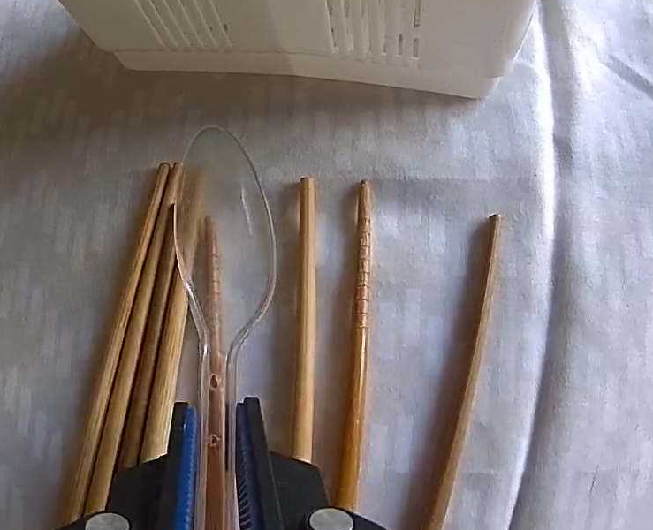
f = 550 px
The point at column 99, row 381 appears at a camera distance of 0.149 meters.
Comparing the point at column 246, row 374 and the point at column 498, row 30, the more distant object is the point at column 246, row 374.
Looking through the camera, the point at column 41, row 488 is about 0.145 meters away.
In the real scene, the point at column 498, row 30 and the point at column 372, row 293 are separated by 0.080 meters, point to point.
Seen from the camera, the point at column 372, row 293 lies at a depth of 0.153 meters.
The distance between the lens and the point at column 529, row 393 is 0.143 meters.
